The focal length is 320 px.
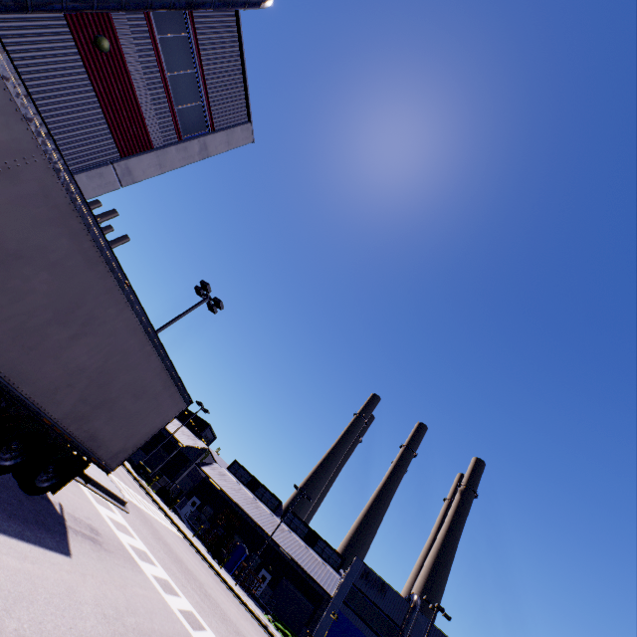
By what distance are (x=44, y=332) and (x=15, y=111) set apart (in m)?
3.67

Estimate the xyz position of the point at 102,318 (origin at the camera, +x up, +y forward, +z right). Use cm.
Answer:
(1, 684, -465)

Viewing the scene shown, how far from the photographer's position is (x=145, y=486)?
32500 millimetres

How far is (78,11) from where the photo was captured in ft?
29.1

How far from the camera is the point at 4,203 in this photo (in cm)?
487

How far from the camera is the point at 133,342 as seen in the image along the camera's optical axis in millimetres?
7727

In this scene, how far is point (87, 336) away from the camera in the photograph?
22.1ft

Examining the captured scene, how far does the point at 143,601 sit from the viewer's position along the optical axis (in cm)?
801

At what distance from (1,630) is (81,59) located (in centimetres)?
1456

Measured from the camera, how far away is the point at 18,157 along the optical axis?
4.78 meters

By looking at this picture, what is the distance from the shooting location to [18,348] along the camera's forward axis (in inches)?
229

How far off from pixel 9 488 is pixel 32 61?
39.2ft

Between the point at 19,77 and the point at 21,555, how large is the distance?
724 cm

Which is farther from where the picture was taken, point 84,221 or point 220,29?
point 220,29

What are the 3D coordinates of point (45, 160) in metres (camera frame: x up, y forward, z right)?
(2.50, 5.04, -4.32)

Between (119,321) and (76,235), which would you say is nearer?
(76,235)

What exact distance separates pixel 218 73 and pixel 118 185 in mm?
6844

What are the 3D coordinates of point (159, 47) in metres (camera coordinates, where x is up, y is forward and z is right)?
(10.31, 12.11, -6.04)

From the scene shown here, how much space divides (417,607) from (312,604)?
13872 millimetres

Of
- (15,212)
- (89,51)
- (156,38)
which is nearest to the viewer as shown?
(15,212)

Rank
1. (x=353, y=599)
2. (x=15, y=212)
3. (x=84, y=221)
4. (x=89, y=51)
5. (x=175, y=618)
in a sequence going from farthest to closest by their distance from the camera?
(x=353, y=599) → (x=89, y=51) → (x=175, y=618) → (x=84, y=221) → (x=15, y=212)

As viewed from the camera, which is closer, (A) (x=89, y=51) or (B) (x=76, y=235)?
(B) (x=76, y=235)

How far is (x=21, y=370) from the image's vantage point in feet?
19.7
